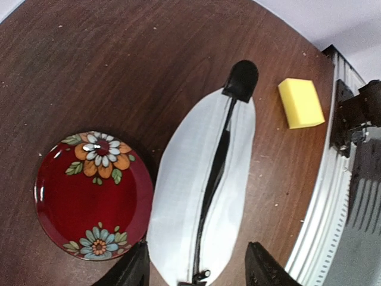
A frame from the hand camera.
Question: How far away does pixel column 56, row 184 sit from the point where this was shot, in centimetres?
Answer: 20.8

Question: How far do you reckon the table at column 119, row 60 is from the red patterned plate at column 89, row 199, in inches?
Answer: 8.0

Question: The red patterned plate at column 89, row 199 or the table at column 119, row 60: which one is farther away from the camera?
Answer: table

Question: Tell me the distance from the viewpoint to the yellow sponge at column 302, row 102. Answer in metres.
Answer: 0.307

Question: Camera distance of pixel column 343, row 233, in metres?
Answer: 0.321

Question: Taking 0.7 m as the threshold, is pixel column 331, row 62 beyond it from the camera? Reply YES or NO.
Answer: NO

